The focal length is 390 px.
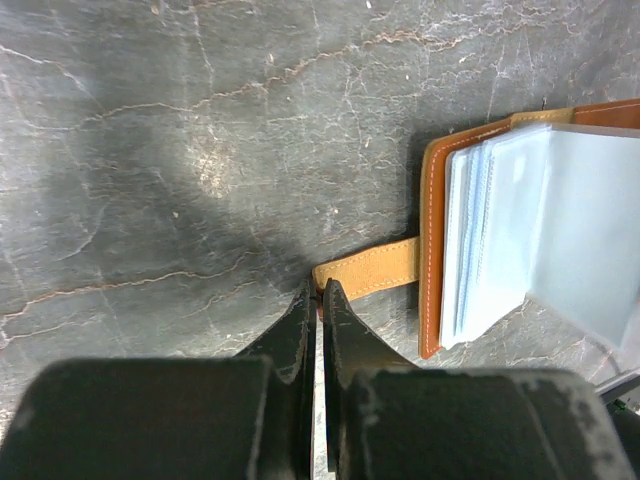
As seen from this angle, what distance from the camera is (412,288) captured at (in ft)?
0.616

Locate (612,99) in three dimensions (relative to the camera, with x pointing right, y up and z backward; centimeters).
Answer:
(16.8, 8.3, -22.7)

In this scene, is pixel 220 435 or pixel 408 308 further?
pixel 408 308

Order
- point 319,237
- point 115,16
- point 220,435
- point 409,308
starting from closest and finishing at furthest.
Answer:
point 220,435 < point 115,16 < point 319,237 < point 409,308

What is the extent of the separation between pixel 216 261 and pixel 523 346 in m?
0.236

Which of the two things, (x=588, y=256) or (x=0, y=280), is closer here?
(x=0, y=280)

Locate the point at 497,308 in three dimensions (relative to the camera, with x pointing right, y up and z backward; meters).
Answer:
(0.082, -0.032, -0.186)

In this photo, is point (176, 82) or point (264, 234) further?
point (264, 234)

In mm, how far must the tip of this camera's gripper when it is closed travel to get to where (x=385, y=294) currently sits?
42

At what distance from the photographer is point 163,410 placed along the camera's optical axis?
0.031m

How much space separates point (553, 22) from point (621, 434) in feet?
1.317

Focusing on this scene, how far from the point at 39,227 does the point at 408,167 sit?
12.7cm

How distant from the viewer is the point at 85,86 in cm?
9.6

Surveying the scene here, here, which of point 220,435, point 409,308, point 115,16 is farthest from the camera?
point 409,308

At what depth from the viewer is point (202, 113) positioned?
0.369 feet

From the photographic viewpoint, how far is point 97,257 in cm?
11.0

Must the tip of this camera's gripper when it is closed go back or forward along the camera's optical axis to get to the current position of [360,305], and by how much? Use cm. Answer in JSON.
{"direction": "forward", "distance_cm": 2.3}

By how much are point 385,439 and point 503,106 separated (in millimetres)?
185

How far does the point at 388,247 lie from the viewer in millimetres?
165

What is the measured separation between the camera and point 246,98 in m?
0.118

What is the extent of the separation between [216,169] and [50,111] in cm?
4.3

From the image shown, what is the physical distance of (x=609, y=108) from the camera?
0.168 metres

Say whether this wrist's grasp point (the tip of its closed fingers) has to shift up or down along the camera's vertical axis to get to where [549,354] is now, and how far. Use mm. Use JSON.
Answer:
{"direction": "down", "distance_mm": 69}

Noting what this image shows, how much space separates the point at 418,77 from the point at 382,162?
0.035m

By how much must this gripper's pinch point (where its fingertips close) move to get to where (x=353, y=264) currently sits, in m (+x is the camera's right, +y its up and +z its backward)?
(0.013, 0.010, -0.010)

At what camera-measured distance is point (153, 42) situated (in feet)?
0.330

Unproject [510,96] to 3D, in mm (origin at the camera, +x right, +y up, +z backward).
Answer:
(85, 67, -179)
